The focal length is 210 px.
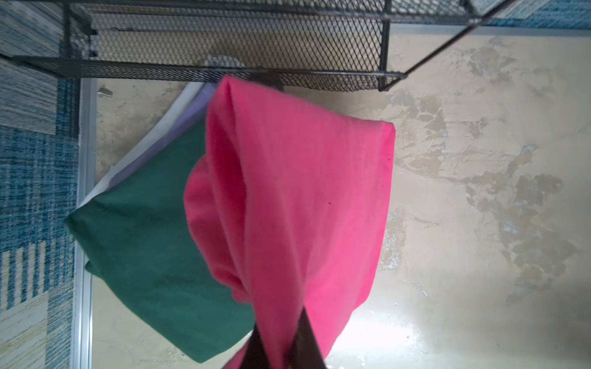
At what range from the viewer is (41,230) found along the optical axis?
0.273 meters

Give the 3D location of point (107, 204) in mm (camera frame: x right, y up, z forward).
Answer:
(-198, -19, 212)

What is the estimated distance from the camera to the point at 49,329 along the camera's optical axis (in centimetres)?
28.5

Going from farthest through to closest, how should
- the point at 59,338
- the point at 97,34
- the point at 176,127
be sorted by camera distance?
the point at 59,338 → the point at 97,34 → the point at 176,127

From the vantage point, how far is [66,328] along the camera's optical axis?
0.312 m

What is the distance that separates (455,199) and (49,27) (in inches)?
23.33

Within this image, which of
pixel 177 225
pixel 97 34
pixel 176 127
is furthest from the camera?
pixel 97 34

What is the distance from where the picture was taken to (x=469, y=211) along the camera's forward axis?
0.308 m

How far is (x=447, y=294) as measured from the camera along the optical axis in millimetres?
312

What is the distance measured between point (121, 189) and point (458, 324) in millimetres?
452

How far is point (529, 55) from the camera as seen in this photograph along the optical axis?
304mm

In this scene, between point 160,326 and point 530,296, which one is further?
point 530,296

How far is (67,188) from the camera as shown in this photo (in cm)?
30.6

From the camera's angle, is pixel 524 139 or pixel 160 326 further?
pixel 524 139

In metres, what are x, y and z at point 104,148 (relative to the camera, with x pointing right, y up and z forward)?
(-0.265, 0.047, 0.277)

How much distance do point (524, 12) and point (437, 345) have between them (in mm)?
431

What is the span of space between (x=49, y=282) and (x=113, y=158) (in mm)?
194

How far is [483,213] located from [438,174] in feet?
0.254

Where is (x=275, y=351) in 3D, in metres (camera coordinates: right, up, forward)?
(-0.006, -0.047, 0.065)

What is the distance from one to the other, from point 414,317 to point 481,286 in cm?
9.9

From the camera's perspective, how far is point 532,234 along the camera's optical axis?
31.4 cm

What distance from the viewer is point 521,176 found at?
31.0 cm

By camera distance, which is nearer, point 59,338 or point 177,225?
point 177,225
